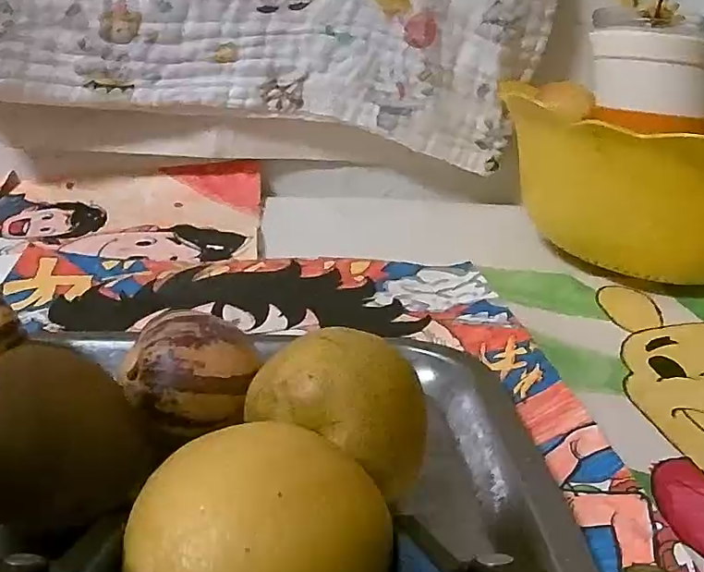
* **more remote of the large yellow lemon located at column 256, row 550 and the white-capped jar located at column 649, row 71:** the white-capped jar
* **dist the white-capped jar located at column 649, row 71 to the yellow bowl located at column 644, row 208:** 84 millimeters
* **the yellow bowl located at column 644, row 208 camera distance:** 367 millimeters
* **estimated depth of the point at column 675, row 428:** 261 millimeters
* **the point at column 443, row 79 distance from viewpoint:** 481 millimeters
